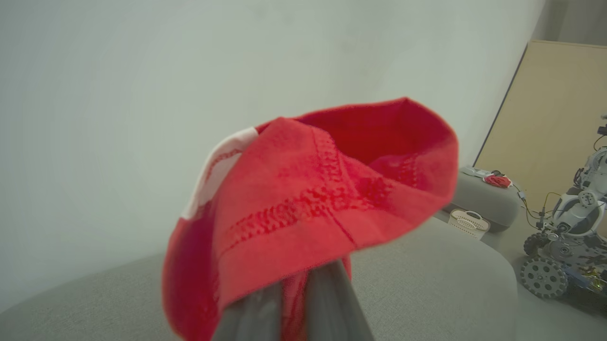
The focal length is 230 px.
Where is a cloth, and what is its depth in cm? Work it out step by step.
Location: (500, 181)
Edges: (483, 179), (512, 183)
Size in pixels = sqrt((512 - 483)**2 + (183 - 179)**2) = 29 px
Physical size ~ 19.4 cm
Depth = focal length * physical size / size in pixels = 230 * 19.4 / 29 = 153.9 cm
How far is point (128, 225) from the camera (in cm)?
38.6
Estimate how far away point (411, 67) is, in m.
0.620
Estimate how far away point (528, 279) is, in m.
1.123
